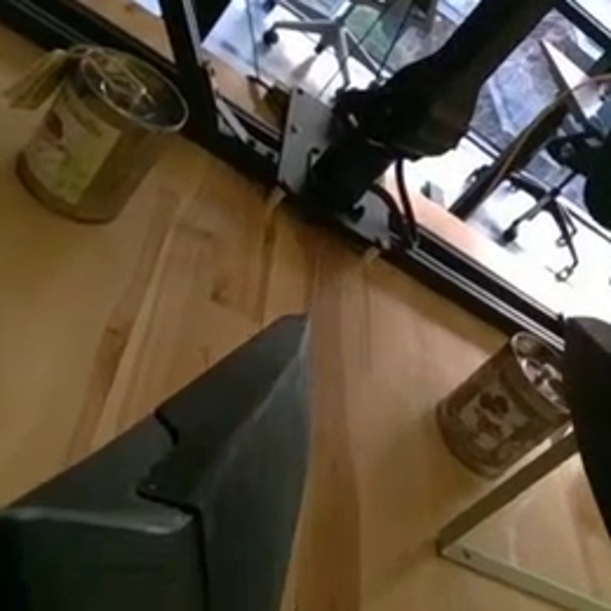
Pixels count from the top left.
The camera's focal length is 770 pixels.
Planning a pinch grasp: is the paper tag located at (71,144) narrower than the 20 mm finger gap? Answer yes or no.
No.

